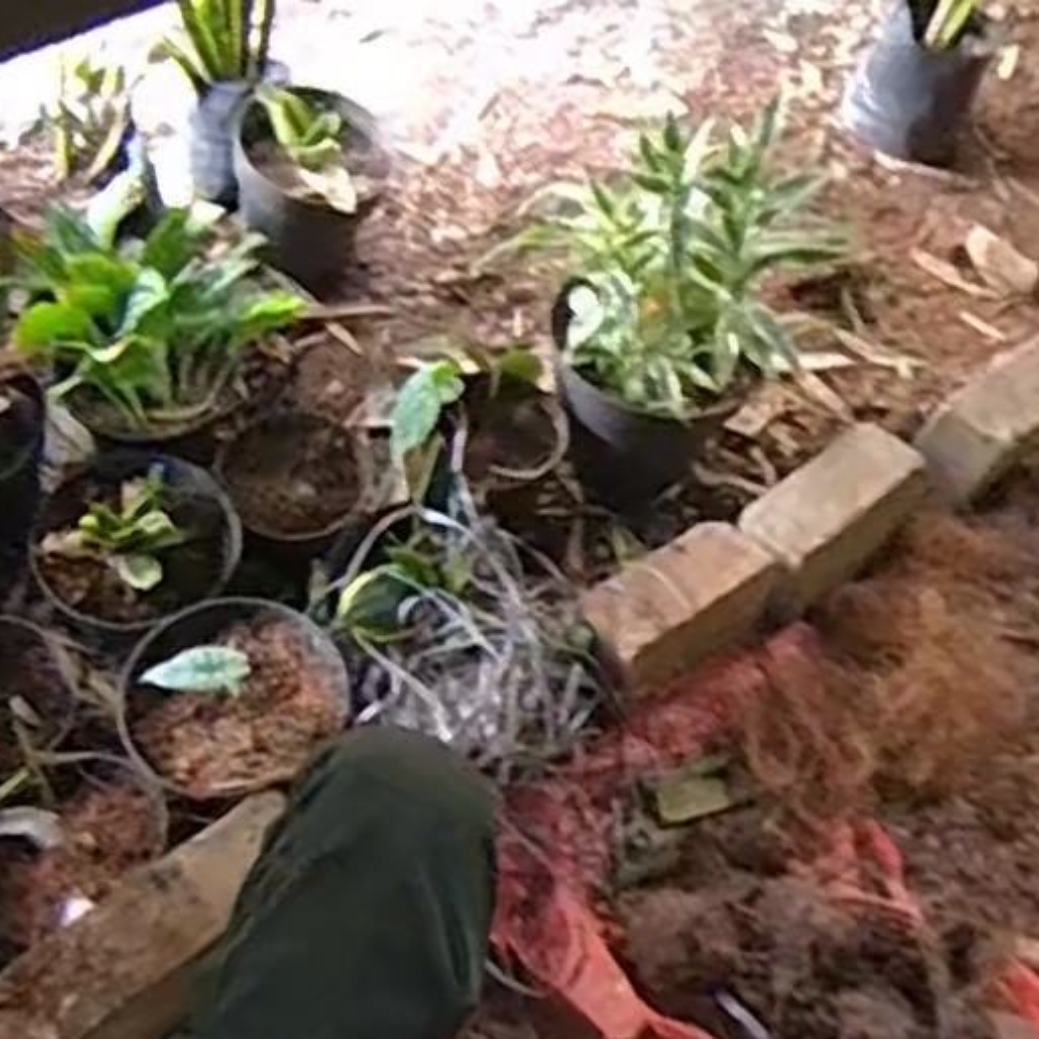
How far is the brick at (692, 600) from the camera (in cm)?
112.8
